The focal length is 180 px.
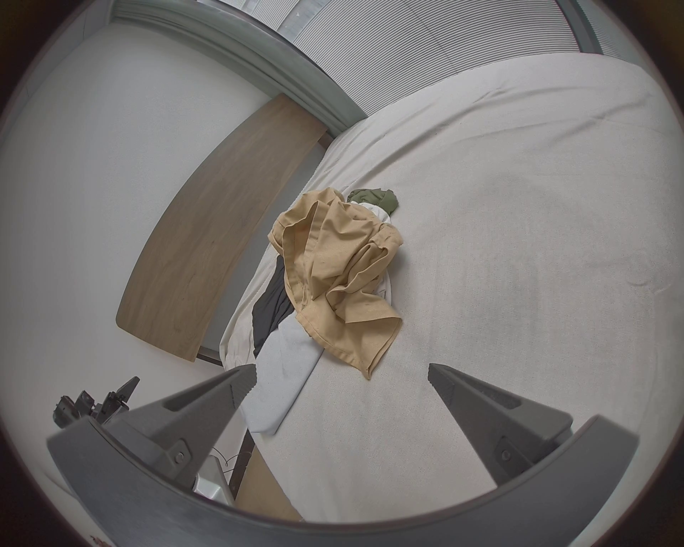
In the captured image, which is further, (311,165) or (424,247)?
(311,165)

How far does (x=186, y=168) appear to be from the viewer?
0.629 metres

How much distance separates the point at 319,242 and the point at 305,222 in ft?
0.241

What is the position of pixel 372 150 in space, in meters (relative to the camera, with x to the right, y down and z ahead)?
(0.105, -0.419, 0.551)

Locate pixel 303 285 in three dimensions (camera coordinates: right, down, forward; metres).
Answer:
(-0.071, 0.020, 0.342)

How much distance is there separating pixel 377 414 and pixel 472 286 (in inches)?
7.58

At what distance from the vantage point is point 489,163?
223 mm

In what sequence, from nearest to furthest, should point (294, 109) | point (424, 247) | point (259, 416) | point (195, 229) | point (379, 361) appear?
1. point (379, 361)
2. point (424, 247)
3. point (259, 416)
4. point (195, 229)
5. point (294, 109)

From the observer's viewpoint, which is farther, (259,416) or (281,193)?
(281,193)

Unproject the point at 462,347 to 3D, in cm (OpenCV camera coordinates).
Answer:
(13.0, 7.9, 16.7)

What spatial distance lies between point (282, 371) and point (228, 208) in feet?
2.409

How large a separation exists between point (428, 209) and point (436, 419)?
298 millimetres

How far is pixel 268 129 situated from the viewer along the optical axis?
80.8 cm

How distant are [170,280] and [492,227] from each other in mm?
975

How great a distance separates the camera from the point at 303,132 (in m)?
0.932

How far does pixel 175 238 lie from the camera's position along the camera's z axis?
0.592 metres

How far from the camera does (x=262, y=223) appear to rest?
830 millimetres

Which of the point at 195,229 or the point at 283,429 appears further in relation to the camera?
the point at 195,229

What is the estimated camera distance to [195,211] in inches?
25.15

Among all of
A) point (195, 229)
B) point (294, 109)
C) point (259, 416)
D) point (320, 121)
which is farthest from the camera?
point (320, 121)

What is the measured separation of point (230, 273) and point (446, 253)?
0.807 metres

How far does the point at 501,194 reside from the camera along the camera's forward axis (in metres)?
0.194

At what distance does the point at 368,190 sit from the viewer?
371 millimetres
